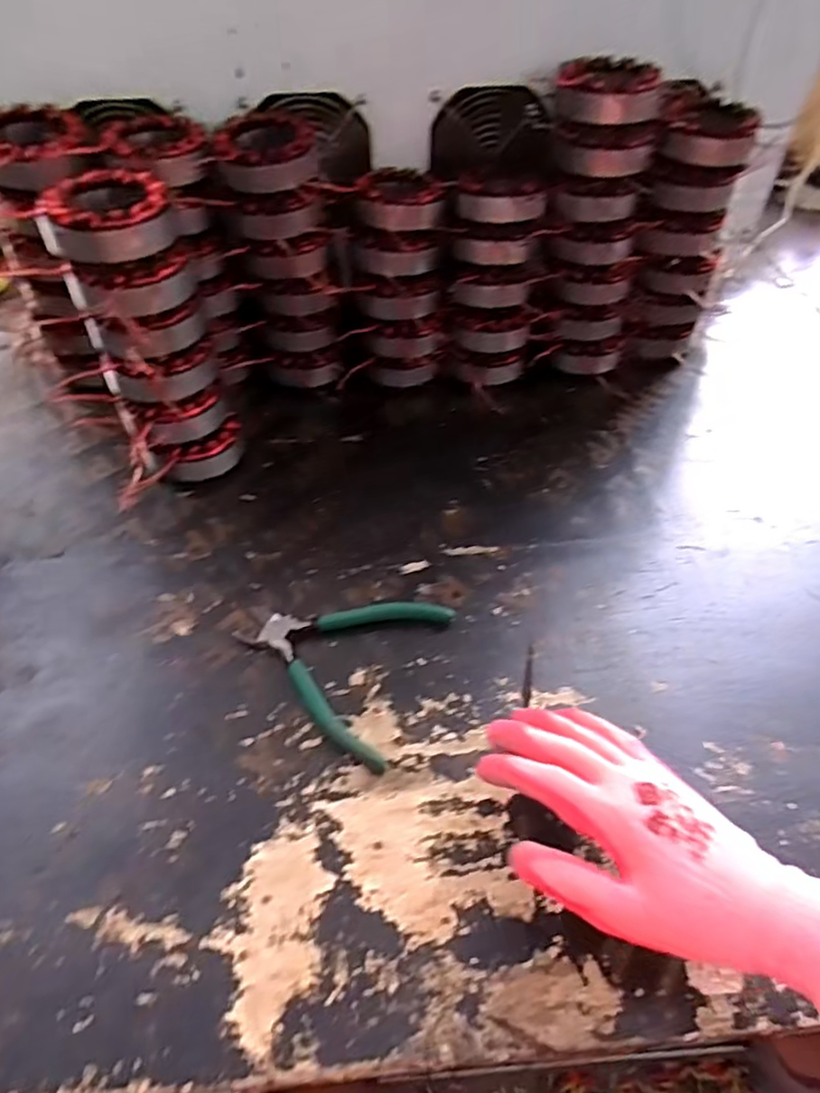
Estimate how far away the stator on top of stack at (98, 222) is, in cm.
45.5
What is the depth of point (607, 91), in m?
0.537
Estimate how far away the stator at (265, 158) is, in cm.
55.2
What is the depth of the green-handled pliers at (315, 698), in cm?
46.7
